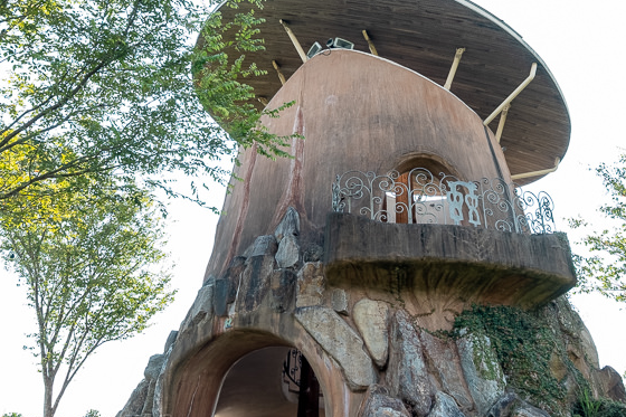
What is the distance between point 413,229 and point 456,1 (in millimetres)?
6024

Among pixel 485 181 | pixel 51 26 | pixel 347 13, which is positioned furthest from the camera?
pixel 347 13

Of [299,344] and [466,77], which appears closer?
[299,344]

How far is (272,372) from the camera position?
47.0ft

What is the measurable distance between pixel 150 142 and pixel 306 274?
116 inches

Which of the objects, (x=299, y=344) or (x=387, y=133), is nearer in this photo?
(x=299, y=344)

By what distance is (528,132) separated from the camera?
15.0 m

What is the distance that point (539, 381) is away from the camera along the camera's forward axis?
787 centimetres

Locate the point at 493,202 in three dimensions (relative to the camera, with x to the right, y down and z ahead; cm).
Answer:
(311, -10, 929)

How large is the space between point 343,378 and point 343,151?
4109 millimetres

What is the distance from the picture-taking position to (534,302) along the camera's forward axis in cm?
856

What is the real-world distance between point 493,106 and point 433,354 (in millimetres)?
8502

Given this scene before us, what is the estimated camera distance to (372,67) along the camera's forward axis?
11.2m

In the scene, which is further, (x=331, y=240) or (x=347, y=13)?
(x=347, y=13)

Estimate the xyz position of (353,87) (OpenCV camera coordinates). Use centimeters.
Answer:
(83, -241, 1094)

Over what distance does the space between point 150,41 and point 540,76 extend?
9056mm

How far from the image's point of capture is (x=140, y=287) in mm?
16668

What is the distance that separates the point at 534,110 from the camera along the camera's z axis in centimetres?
1403

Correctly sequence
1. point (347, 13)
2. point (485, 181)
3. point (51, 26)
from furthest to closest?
point (347, 13), point (485, 181), point (51, 26)

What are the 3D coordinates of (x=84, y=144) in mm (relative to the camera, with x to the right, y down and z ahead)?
(-3099, -886, 7920)

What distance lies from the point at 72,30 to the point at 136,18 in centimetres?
85

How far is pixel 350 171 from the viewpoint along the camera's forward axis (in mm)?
9474

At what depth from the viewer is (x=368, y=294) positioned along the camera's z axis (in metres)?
8.14
